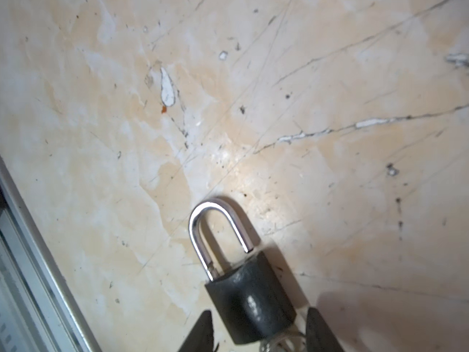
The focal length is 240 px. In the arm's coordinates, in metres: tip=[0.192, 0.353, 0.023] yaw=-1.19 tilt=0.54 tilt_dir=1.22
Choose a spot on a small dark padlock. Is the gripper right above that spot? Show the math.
Small dark padlock: at (250, 299)
Going straight down, the gripper lands at: (254, 325)
Gap right in the image ≈ -0.003 m
Gap up in the image ≈ 0.010 m
Image right, in the arm's axes = (cos(yaw), sin(yaw)) = (cos(-1.19), sin(-1.19)) = (0.372, -0.928)
Image up, in the arm's axes = (-sin(yaw), cos(yaw)) = (0.928, 0.372)
Move = gap right * image right + gap up * image up = -0.003 * (0.372, -0.928) + 0.010 * (0.928, 0.372) = (0.008, 0.007) m
New position = tip + move = (0.192, 0.353) + (0.008, 0.007) = (0.200, 0.360) m
Distance to move = sqrt(0.008^2 + 0.007^2) = 0.011 m
Lined up (within 0.02 m)? 0.011 < 0.02, so yes
